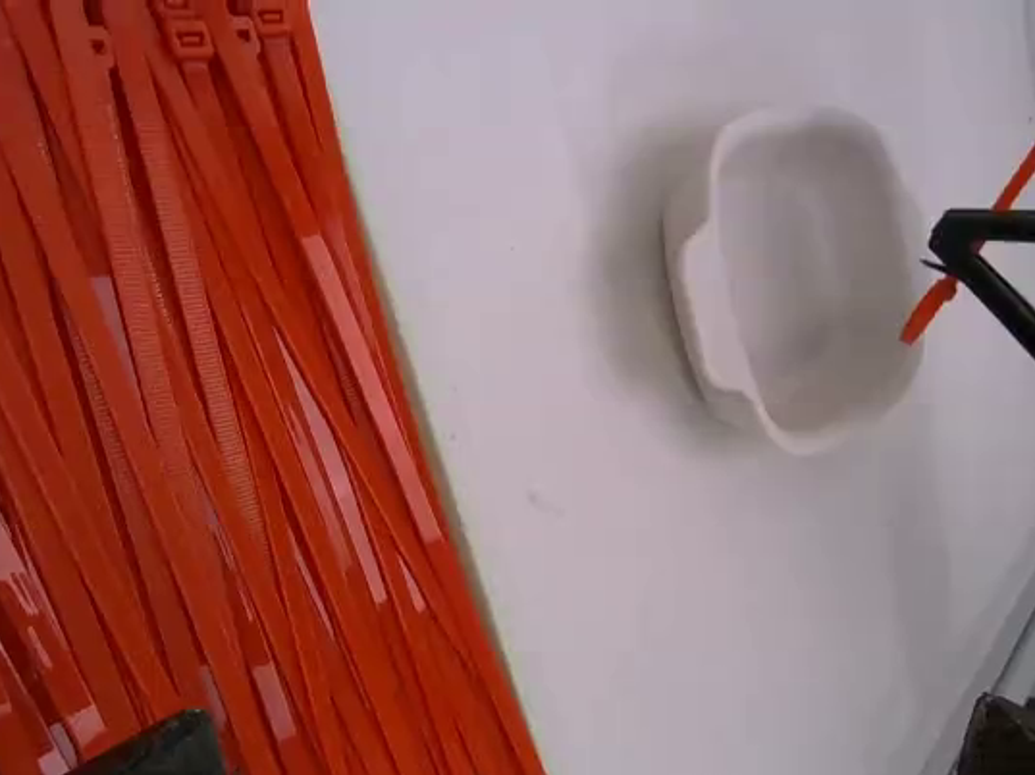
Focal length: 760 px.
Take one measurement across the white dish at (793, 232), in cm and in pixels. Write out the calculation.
True size: about 15.1 cm
Edge pixels: (790, 119), (795, 451)
Size in pixels = sqrt((795 - 790)^2 + (451 - 119)^2) = 332 px
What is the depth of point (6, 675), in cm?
14.8
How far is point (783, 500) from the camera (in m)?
0.384
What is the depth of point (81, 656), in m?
0.156
